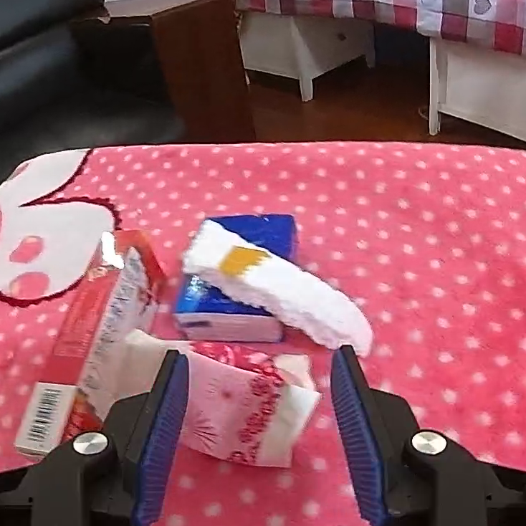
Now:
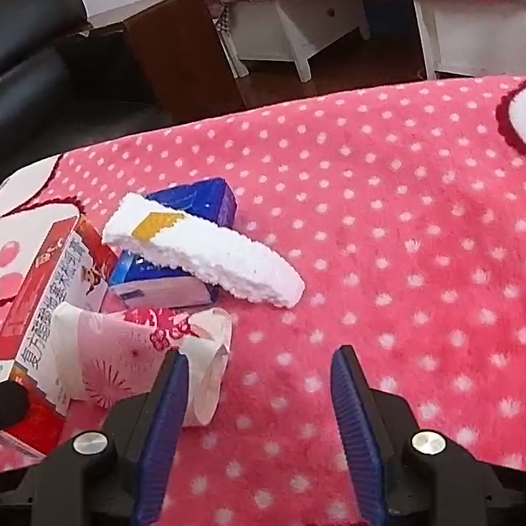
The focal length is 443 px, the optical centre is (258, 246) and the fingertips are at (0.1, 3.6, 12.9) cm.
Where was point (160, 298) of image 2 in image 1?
[227, 331]
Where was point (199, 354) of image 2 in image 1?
[301, 403]
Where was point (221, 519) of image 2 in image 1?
out of view
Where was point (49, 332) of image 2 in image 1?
[110, 356]
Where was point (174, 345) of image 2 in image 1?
[276, 392]
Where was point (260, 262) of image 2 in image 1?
[342, 312]
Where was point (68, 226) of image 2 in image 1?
[126, 240]
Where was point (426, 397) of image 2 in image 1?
[484, 448]
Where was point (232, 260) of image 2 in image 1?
[319, 308]
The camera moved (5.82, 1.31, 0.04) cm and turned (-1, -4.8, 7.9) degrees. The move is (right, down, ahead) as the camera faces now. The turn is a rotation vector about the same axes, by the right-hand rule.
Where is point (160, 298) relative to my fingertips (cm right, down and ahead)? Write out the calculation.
Same point in image 1: (227, 331)
Lens distortion: small
With the camera's turn undone = (227, 331) rotated by (1, 4.8, -7.9) degrees = (275, 324)
Parallax in x = 275 - 160 = 115 px
Pixels from centre = 275 - 258 = 17 px
Depth = (focal length · move right - pixels from centre · move ahead) / parallax = (443 · 5.82 - 17 · 0.04) / 115 = (2578.26 - 0.68) / 115 = 2577.58 / 115 = 22.4 cm
Right of the camera = (x - centre x) · depth / focal length = (160 - 258) · 22.4 / 443 = -5.0 cm
Down from the camera = (y - centre y) · depth / focal length = (298 - 246) · 22.4 / 443 = 2.6 cm
Offset = (right, down, depth) - fingertips = (-5.0, 2.6, 22.4) - (0.1, 3.6, 12.9) = (-5.1, -1.0, 9.5) cm
Is that point where the fingertips would close? no
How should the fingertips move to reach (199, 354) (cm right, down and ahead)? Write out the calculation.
Same point in image 1: (301, 403)
Lens distortion: small
With the camera's turn undone = (301, 403) rotated by (1, 4.8, -7.9) degrees = (359, 386)
Parallax in x = 359 - 199 = 160 px
Pixels from centre = 359 - 258 = 101 px
Depth = (focal length · move right - pixels from centre · move ahead) / parallax = (443 · 5.82 - 101 · 0.04) / 160 = (2578.26 - 4.04) / 160 = 2574.22 / 160 = 16.1 cm
Right of the camera = (x - centre x) · depth / focal length = (199 - 258) · 16.1 / 443 = -2.1 cm
Down from the camera = (y - centre y) · depth / focal length = (354 - 246) · 16.1 / 443 = 3.9 cm
Offset = (right, down, depth) - fingertips = (-2.1, 3.9, 16.1) - (0.1, 3.6, 12.9) = (-2.2, 0.3, 3.2) cm
Is that point where the fingertips would close? no
